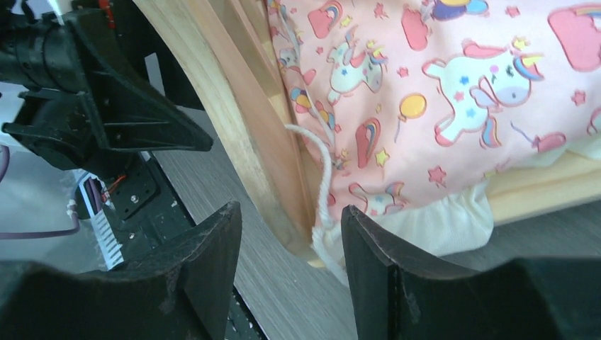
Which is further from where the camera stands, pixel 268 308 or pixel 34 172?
pixel 34 172

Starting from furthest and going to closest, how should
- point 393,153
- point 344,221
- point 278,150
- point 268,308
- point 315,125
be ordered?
1. point 268,308
2. point 315,125
3. point 278,150
4. point 393,153
5. point 344,221

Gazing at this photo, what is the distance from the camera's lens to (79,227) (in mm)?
456

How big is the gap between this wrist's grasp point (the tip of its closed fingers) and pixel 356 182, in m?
0.05

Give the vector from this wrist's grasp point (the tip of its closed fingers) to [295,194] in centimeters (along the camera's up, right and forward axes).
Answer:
(0.5, 0.2, 4.7)

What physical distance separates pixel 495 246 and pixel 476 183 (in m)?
0.14

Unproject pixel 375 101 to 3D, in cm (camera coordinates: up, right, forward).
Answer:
(4.7, 5.1, 19.7)

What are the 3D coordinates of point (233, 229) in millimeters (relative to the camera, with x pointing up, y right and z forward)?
(-24, -27, 131)

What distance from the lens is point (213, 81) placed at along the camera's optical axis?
5.51 inches

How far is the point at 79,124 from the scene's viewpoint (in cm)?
37.4

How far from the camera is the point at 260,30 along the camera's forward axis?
32.0 cm

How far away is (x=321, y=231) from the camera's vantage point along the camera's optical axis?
176mm

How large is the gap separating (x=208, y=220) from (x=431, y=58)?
146mm

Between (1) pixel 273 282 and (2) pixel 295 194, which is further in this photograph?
(1) pixel 273 282

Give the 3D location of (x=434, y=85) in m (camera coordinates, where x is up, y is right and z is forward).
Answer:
(0.048, 0.075, 0.166)

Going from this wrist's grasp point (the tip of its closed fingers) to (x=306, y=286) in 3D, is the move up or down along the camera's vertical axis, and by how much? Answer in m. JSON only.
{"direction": "down", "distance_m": 0.099}

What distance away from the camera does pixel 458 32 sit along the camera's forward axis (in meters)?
0.16

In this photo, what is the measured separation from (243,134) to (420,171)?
0.10 meters

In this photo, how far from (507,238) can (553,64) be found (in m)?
0.18

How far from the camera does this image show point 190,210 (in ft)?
1.34

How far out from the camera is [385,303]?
0.08 meters

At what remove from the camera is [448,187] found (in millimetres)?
167

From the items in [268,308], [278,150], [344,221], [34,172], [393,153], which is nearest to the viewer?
[344,221]

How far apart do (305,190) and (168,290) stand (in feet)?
0.53

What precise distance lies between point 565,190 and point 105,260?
500 mm

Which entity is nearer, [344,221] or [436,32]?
[344,221]

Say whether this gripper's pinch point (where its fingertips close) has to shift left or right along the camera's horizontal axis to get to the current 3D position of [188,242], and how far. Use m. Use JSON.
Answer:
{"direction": "left", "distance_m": 0.031}
